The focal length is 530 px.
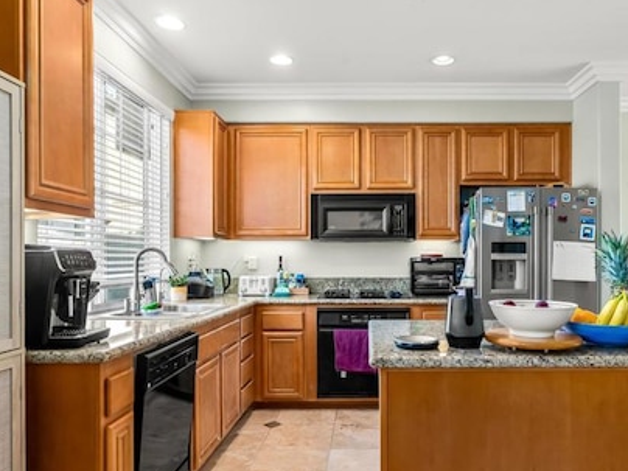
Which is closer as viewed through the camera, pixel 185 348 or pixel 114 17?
pixel 185 348

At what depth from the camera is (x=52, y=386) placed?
1842mm

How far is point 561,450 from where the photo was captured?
1.64 m

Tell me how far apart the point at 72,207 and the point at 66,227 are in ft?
2.54

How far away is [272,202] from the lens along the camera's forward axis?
15.0 ft

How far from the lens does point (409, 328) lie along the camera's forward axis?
239 centimetres

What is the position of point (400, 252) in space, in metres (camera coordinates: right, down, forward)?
(0.79, 0.16, 4.72)

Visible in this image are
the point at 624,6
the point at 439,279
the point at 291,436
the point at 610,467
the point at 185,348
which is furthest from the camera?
the point at 439,279

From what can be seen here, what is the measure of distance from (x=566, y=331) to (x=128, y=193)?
112 inches

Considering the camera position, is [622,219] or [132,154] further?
[622,219]

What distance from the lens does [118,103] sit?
3.53 metres

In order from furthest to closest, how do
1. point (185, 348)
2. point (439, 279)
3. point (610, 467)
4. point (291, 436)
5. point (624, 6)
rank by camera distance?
1. point (439, 279)
2. point (291, 436)
3. point (624, 6)
4. point (185, 348)
5. point (610, 467)

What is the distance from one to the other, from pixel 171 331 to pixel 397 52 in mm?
2524

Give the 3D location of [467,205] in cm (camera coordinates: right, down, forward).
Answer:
(131, -25, 437)

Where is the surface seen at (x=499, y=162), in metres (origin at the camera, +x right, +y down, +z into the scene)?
(1.60, -0.63, 4.41)

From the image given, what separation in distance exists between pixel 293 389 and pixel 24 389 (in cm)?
257

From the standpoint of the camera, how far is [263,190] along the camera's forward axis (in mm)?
4600

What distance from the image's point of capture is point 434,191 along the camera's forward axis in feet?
14.6

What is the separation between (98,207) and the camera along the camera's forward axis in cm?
326

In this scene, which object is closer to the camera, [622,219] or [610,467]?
[610,467]

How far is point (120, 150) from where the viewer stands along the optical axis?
355cm

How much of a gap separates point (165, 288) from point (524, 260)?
107 inches

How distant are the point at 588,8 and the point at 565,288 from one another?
1967 millimetres
